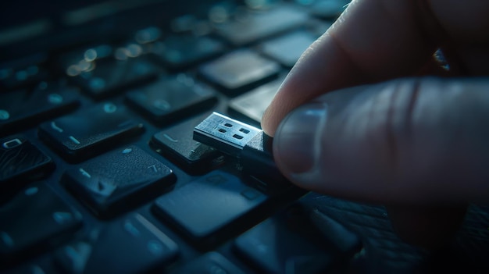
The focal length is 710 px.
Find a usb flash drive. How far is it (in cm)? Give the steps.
Position in the image: (242, 147)
Edges: (205, 119), (290, 185)
Size in the image = √((290 - 205)² + (185 - 119)²) = 108 px
True size ≈ 1.9 cm
Depth = focal length × true size / size in the image = 710 × 1.9 / 108 = 12.5 cm
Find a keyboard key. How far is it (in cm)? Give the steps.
Position in the image: (118, 180)
Edges: (66, 186), (173, 172)
Size in the image = √((173 - 66)² + (186 - 172)²) = 108 px
True size ≈ 1.8 cm
Depth = focal length × true size / size in the image = 710 × 1.8 / 108 = 11.8 cm
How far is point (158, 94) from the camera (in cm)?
14.4
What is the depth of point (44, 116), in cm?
13.7
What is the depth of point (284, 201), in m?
0.118
